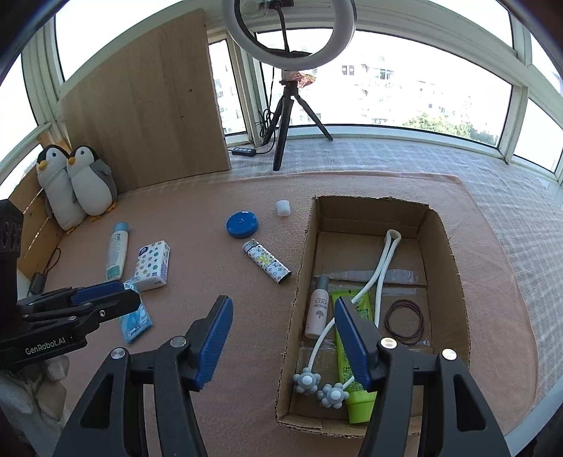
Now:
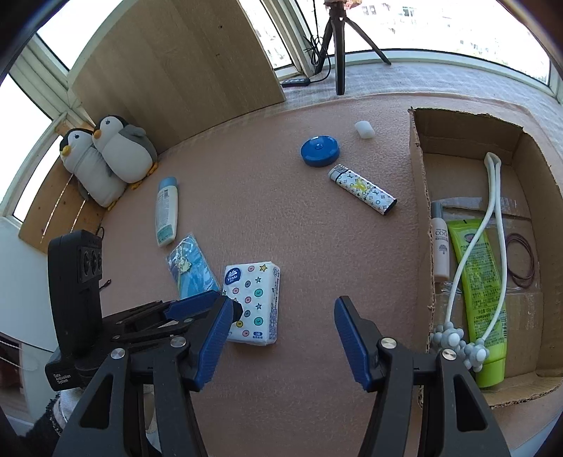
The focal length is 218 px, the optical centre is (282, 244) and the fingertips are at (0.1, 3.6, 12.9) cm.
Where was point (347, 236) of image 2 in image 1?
[247, 298]
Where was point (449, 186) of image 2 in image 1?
[342, 261]
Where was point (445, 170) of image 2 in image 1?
[342, 247]
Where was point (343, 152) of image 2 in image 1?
[260, 227]
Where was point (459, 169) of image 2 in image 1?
[356, 246]
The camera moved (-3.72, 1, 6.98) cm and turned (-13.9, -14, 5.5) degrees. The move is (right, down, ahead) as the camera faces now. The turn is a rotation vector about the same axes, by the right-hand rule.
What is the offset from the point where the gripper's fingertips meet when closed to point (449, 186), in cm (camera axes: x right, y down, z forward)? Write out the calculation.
Match in image 1: (342, 261)
Lens distortion: too large to triangulate
Estimated depth ≈ 17.5 cm
Right of the camera ≈ 17.8 cm
Down from the camera ≈ -6.2 cm
From the fingertips = (right, down, depth) - fingertips = (17.8, -6.2, 17.5) - (0.1, 3.6, 12.9) = (17.7, -9.8, 4.6) cm
Between the fingers? no
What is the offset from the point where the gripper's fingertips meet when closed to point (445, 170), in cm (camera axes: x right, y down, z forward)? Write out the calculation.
Match in image 1: (342, 247)
Lens distortion: too large to triangulate
Estimated depth ≈ 18.3 cm
Right of the camera ≈ 18.3 cm
Down from the camera ≈ -8.3 cm
From the fingertips = (right, down, depth) - fingertips = (18.3, -8.3, 18.3) - (0.1, 3.6, 12.9) = (18.2, -11.9, 5.4) cm
Between the fingers? no
